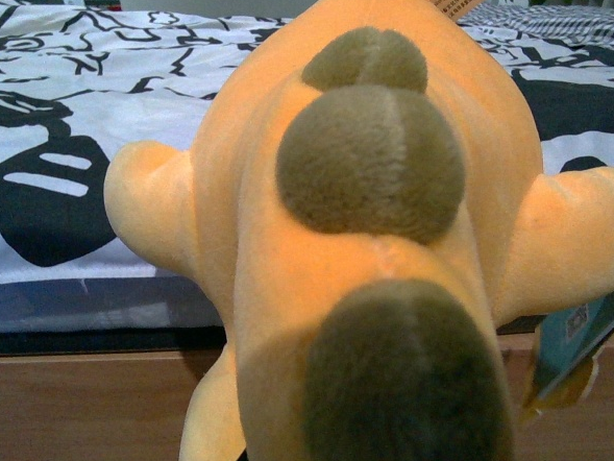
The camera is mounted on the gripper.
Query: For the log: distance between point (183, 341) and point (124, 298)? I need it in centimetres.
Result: 4.6 centimetres
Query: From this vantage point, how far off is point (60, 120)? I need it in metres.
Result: 0.288 metres
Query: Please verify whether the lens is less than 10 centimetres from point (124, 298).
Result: No
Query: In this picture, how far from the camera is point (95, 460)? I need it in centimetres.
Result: 28.2 centimetres
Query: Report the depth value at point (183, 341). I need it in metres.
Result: 0.254 metres
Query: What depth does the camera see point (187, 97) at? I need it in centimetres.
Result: 36.0 centimetres
